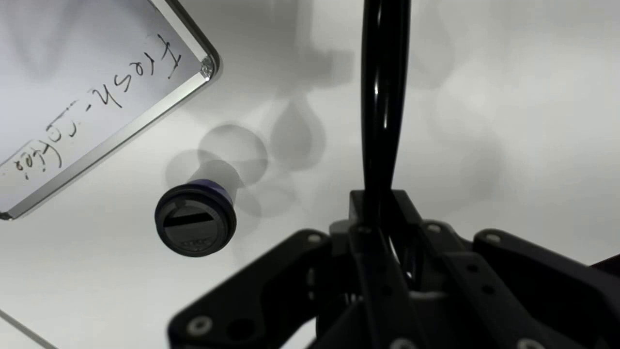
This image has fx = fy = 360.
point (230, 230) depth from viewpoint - 35.4 centimetres
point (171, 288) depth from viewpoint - 52.6 centimetres
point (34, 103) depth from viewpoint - 38.8 centimetres
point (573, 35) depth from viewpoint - 36.1 centimetres
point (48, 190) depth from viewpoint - 44.3 centimetres
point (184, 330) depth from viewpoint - 8.1 centimetres
